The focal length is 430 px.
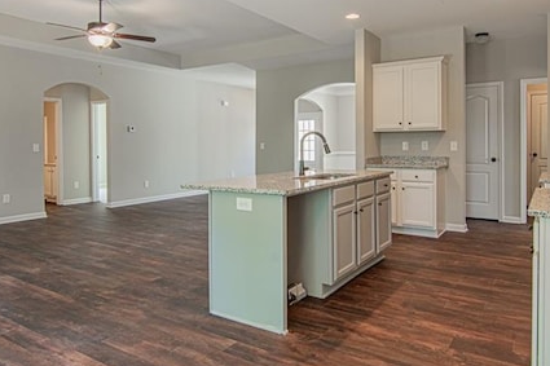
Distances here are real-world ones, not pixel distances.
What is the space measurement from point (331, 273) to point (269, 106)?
5.44 m

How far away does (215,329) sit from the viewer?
2.82 m

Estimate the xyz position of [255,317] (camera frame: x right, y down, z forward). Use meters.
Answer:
(-0.13, 0.87, 2.85)

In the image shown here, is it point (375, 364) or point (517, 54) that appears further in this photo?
point (517, 54)

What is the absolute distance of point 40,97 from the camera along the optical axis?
668 cm

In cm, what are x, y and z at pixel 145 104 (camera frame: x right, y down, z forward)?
(-256, -158, 838)

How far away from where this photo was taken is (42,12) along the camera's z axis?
5206 mm

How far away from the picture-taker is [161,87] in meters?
8.64

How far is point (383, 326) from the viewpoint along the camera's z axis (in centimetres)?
281

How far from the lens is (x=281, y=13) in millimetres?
4444

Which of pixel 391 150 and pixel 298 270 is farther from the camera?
pixel 391 150

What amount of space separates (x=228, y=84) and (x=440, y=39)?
6.07 m

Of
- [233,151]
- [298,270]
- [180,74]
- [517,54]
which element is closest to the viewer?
[298,270]

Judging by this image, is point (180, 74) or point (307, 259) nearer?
point (307, 259)

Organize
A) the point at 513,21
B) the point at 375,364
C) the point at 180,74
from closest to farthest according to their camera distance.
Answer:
the point at 375,364, the point at 513,21, the point at 180,74

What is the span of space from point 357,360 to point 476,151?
484 cm

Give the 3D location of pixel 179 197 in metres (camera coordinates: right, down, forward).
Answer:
(-2.05, 0.28, 9.21)

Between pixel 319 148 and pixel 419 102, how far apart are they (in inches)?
264

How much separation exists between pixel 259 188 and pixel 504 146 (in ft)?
15.5

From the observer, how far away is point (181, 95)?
9112mm

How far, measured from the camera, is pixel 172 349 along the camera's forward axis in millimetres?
2553

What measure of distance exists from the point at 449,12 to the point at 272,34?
272cm

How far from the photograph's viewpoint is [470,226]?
19.1 feet
